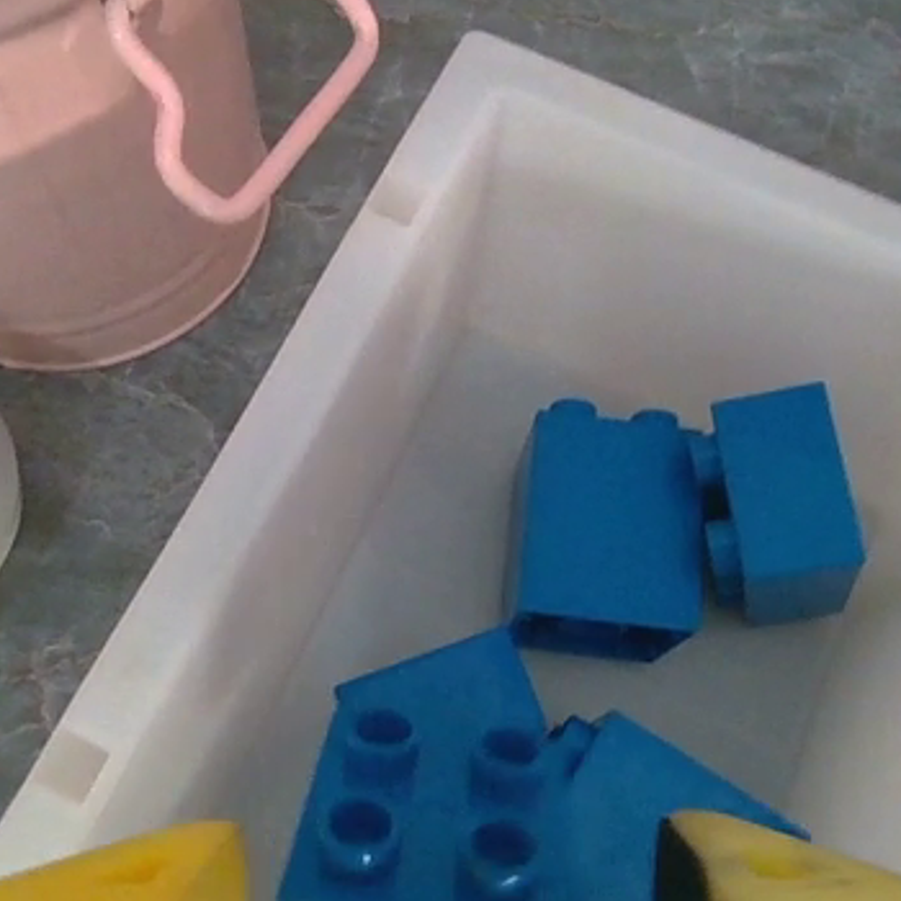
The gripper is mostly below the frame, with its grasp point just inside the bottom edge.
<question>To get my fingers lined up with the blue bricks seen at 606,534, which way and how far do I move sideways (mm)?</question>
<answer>Right 29 millimeters</answer>
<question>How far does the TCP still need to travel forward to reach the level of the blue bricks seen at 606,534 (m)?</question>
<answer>0.090 meters</answer>
